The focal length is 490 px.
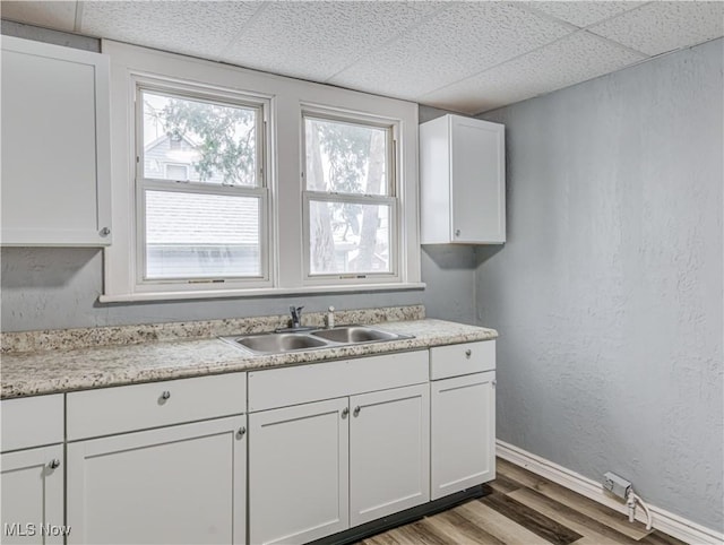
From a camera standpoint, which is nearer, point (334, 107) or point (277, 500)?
point (277, 500)

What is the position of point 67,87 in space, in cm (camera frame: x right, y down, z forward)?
(-113, -71, 188)

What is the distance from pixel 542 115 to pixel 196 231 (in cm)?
214

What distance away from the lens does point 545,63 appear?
2498 mm

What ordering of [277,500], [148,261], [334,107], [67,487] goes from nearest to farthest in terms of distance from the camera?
[67,487] → [277,500] → [148,261] → [334,107]

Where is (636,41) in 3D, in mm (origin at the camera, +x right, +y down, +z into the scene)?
(1240, -1046, 2223)

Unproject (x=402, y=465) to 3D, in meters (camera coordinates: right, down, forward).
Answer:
(0.19, 0.93, 2.38)

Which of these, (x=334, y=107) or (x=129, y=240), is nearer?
(x=129, y=240)

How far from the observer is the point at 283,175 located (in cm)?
271

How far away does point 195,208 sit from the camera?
8.32ft

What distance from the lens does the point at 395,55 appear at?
7.88 feet

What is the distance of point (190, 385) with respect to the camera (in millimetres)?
1839

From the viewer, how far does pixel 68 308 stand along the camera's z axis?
7.13 ft

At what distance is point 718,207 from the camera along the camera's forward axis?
220 centimetres

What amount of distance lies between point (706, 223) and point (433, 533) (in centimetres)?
191

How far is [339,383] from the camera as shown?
2.18 m

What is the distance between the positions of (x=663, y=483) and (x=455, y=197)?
183cm

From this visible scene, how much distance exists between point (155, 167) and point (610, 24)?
7.10 feet

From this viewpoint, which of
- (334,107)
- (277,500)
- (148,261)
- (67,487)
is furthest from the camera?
(334,107)

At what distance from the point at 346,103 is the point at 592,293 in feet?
5.84

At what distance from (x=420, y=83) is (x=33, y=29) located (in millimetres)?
1869

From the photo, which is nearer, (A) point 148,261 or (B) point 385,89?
(A) point 148,261

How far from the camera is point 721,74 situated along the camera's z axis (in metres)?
2.19
